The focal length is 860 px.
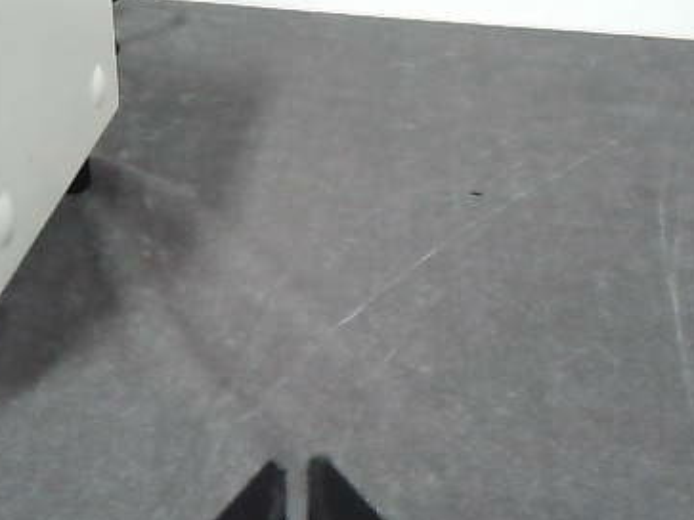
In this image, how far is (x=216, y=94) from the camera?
1.739 feet

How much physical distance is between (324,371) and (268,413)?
0.03m

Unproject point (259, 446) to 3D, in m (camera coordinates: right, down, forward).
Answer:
(-0.029, 0.062, 0.284)

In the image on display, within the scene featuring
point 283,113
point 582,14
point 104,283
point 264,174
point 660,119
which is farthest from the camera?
point 582,14

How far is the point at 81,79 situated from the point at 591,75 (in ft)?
1.24

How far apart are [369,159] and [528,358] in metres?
0.17

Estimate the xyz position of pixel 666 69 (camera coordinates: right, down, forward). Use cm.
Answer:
(22.5, -13.4, 63.2)

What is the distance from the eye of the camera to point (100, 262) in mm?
364

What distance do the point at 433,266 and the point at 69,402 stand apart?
17.0 cm

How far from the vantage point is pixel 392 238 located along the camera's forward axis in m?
0.40

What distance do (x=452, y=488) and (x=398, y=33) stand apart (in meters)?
0.45

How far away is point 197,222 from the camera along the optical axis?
0.40 meters

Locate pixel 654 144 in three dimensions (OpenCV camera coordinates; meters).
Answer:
(0.179, -0.067, 0.520)

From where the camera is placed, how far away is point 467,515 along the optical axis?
0.879 feet

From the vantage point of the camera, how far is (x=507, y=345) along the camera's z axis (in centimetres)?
34.3

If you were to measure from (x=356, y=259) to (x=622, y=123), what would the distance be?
0.24m

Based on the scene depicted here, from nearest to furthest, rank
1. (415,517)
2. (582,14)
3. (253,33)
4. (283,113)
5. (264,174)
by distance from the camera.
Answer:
1. (415,517)
2. (264,174)
3. (283,113)
4. (253,33)
5. (582,14)

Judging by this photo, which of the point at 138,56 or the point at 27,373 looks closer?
the point at 27,373

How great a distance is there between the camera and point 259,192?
43.0 cm

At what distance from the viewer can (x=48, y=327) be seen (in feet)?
1.06

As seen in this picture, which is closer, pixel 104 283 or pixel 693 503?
pixel 693 503

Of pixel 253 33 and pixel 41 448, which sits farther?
pixel 253 33

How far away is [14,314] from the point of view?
1.078ft
